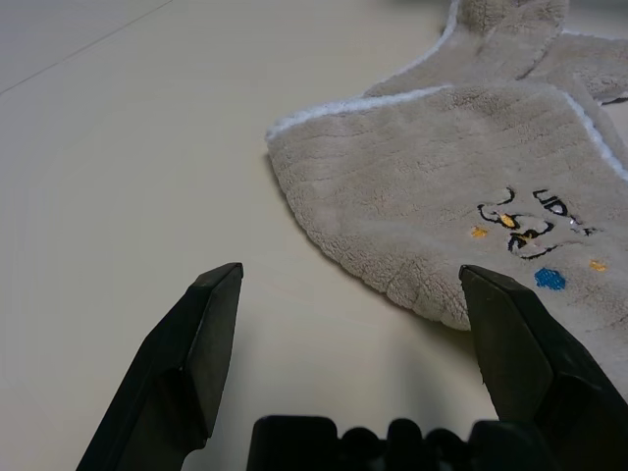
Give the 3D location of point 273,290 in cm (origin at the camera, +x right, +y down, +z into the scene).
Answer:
(-2.0, 2.7, 19.5)

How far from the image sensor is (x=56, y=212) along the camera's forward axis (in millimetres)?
246

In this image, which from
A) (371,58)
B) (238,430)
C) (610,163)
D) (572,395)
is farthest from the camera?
(371,58)

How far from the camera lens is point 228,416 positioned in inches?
6.29

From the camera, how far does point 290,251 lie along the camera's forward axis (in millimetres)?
208

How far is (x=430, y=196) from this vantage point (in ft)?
0.720

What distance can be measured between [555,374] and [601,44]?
360mm

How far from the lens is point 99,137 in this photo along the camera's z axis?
295mm

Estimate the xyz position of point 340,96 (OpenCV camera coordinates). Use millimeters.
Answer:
(20, -109, 298)

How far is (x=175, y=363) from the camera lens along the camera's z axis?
76mm

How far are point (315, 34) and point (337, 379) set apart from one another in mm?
330

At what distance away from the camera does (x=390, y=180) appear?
0.738ft

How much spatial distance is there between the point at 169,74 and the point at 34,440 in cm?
30.0

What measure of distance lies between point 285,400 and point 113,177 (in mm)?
195

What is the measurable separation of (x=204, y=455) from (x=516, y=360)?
12.4cm

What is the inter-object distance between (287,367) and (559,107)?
0.748ft

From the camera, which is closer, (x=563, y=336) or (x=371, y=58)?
(x=563, y=336)

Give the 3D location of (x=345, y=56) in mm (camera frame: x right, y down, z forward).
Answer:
(28, -159, 339)

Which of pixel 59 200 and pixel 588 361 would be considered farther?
pixel 59 200

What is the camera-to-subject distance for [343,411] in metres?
0.157

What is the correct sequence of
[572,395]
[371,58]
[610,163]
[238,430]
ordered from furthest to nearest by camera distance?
[371,58] → [610,163] → [238,430] → [572,395]

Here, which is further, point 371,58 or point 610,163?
point 371,58

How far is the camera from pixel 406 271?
7.07 inches
